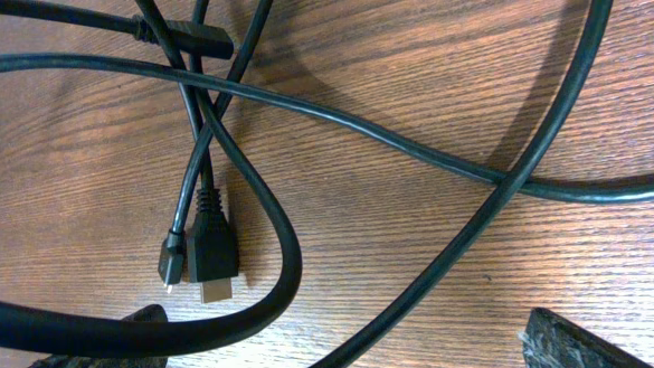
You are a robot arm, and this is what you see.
Lateral shift needed to align the end effector with the small plug located at [170, 263] (meters)? Round it.
0.09 m left
